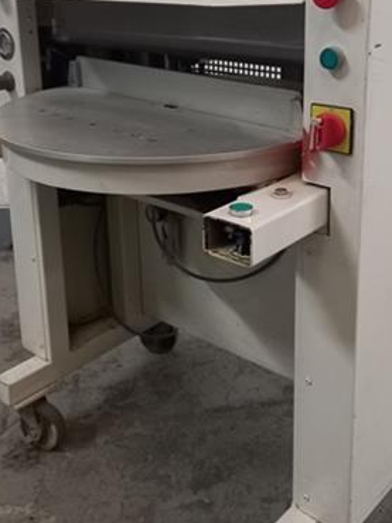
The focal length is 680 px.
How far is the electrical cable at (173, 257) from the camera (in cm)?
138.5
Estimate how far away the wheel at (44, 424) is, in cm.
152.7
